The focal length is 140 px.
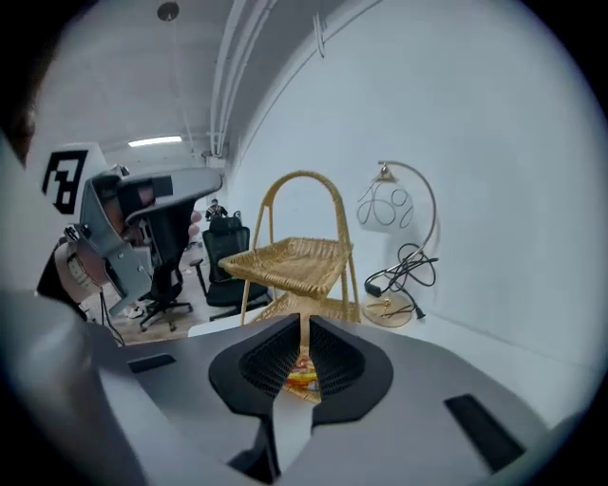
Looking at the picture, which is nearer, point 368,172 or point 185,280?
point 368,172

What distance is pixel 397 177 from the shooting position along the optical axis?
0.380 metres

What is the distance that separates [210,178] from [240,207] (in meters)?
2.958

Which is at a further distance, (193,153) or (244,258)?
(193,153)

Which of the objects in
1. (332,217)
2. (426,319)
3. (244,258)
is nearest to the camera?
(244,258)

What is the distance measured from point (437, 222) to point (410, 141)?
0.252 meters

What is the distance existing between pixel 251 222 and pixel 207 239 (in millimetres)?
837

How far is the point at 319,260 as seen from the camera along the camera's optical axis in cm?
27.7

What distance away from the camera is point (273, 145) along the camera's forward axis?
112.8 centimetres

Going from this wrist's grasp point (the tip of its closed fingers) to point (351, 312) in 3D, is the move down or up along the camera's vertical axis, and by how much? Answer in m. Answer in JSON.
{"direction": "down", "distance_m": 0.116}

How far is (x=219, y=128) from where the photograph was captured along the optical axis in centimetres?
200.9

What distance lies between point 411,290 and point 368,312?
170mm

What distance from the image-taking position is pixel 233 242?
1483 mm

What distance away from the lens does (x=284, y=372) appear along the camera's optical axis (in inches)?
3.16

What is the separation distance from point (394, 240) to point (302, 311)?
361 millimetres

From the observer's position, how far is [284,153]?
0.965 m

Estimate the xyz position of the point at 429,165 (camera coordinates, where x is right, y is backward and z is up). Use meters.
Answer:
(0.345, -0.292, 0.221)

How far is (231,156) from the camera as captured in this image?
3321 mm

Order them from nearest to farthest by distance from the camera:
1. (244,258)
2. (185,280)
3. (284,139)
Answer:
(244,258) → (284,139) → (185,280)

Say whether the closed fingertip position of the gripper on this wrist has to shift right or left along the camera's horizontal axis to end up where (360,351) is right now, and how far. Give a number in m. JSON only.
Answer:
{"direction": "right", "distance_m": 0.034}

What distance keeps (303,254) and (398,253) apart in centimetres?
28.3

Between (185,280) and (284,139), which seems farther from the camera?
(185,280)

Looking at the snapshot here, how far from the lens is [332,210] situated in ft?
2.124

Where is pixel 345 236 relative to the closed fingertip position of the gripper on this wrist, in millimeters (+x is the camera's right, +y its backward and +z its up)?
(59, -74, 64)

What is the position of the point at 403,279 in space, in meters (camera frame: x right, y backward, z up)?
(0.320, -0.408, -0.110)

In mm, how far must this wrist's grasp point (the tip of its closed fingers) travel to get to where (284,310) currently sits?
300

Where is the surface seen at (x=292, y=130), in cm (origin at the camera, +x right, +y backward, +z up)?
(-8.7, -83.8, 79.7)
